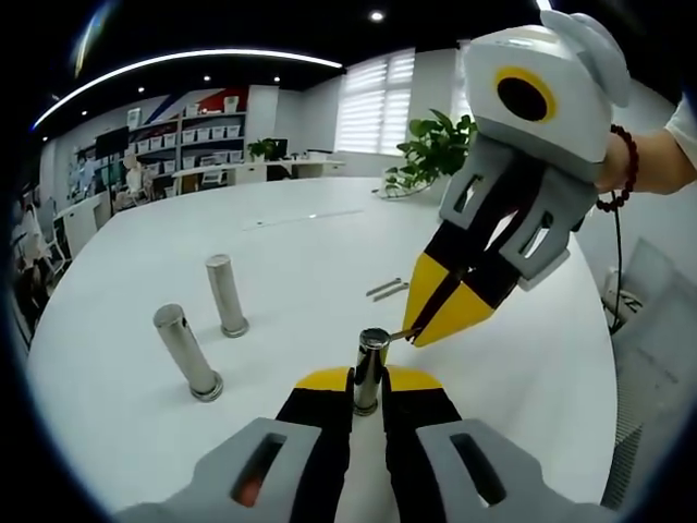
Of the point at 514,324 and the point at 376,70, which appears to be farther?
the point at 376,70

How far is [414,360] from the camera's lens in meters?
0.163

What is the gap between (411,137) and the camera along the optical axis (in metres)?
2.708

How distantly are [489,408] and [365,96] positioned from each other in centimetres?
422.9

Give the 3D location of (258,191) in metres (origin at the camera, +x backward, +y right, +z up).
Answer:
(-0.702, -0.361, 0.256)

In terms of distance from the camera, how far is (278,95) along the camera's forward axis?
158.07 inches

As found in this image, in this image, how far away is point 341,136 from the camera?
3.814 metres

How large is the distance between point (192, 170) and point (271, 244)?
10.089 feet

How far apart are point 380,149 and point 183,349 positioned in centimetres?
363.4

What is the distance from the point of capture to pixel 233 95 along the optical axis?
3.366 m

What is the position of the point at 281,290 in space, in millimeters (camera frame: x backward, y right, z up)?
(-227, -85, -25)

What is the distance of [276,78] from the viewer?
353.9 cm

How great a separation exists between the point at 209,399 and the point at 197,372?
0.080 feet

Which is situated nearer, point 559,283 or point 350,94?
point 559,283

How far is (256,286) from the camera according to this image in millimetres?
227

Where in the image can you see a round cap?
(369, 365)

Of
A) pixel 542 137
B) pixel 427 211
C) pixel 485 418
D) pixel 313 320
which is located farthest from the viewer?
pixel 427 211

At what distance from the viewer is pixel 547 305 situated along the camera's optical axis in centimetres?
24.4
